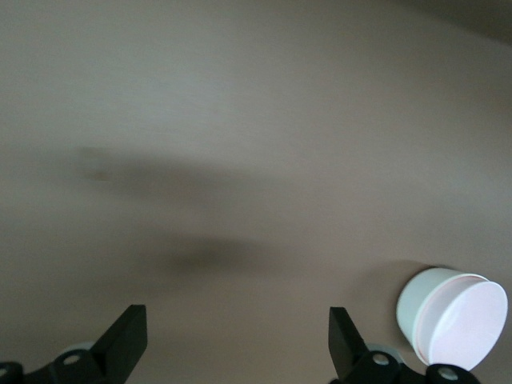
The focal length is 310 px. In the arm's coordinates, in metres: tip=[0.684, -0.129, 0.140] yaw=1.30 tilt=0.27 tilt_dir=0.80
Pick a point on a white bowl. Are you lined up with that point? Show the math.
White bowl: at (423, 309)
Spot straight below the gripper: (212, 228)
Offset right in the picture ≈ 0.222 m
Offset up in the picture ≈ -0.103 m
Picture right, in the arm's axes = (cos(yaw), sin(yaw)) = (cos(1.30), sin(1.30)) = (0.267, 0.964)
Picture up, in the arm's axes = (-sin(yaw), cos(yaw)) = (-0.964, 0.267)
Move = offset right · picture right + offset up · picture up = 0.222 · (0.267, 0.964) + (-0.103) · (-0.964, 0.267) = (0.159, 0.187) m
Target = tip + move = (0.684, -0.129) + (0.159, 0.187) = (0.843, 0.058) m
Length of the move = √(0.159² + 0.187²) = 0.245 m
Lined up (within 0.02 m)? 0.245 ≥ 0.02, so no
